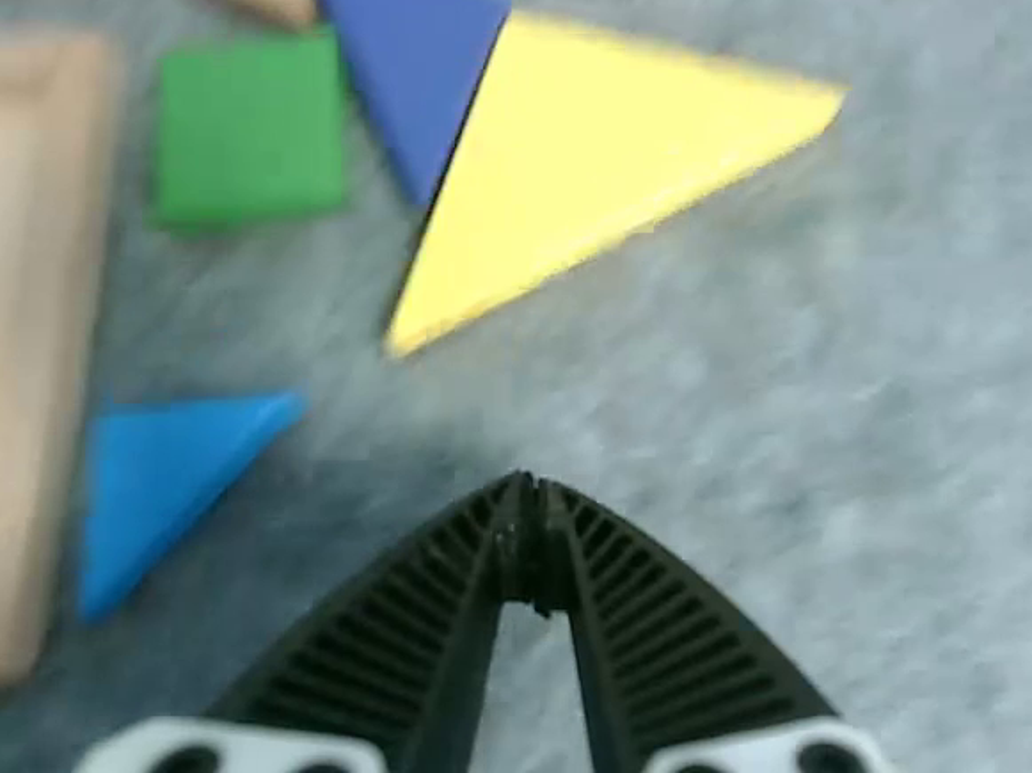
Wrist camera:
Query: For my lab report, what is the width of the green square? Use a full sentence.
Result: For the green square, the width is 1.5 in.
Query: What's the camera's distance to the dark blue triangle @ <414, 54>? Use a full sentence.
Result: The dark blue triangle @ <414, 54> is at a depth of 6.3 in.
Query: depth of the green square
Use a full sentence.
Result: The green square has a depth from the camera of 6.2 in.
